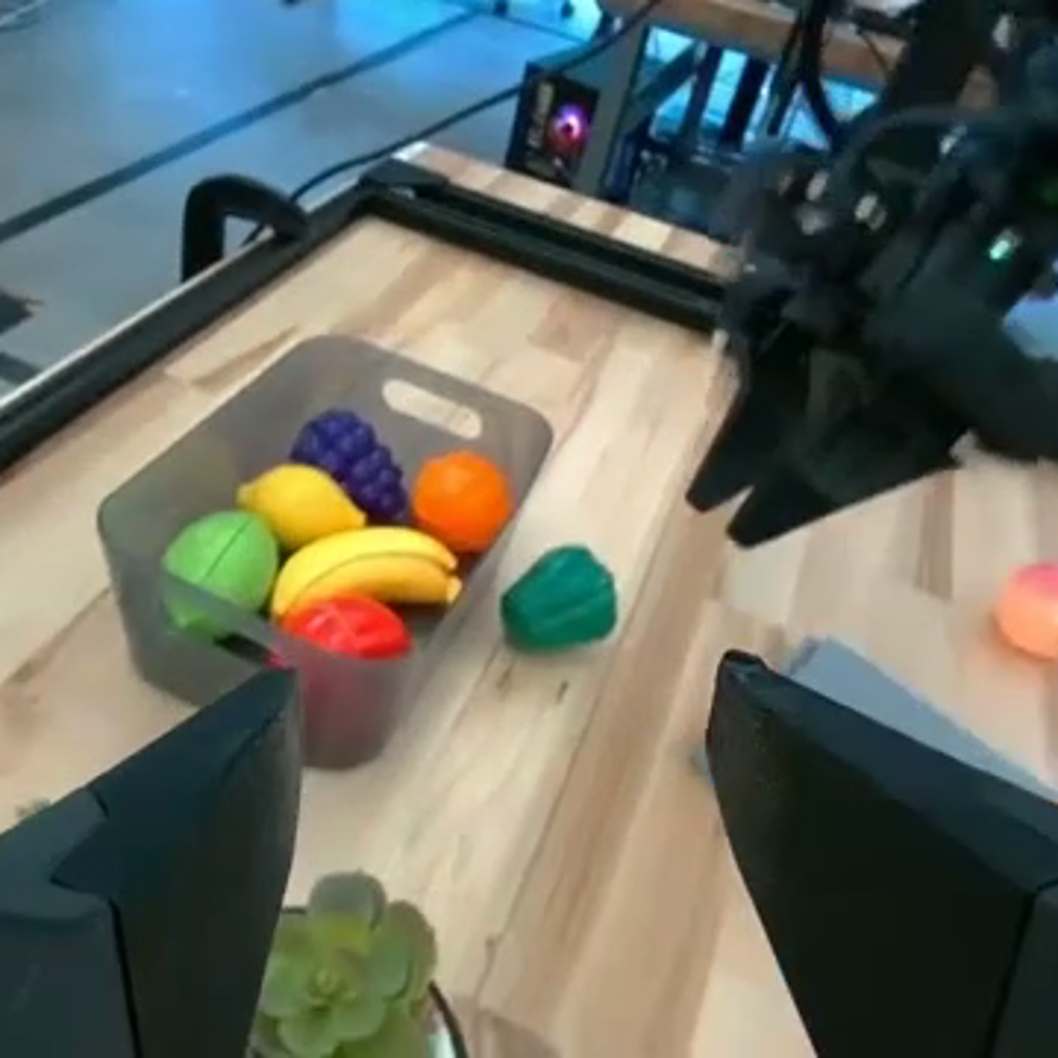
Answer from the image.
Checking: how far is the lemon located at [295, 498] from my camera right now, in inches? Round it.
18 inches
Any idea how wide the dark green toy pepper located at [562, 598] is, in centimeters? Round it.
5 centimeters
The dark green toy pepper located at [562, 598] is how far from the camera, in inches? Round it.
17 inches
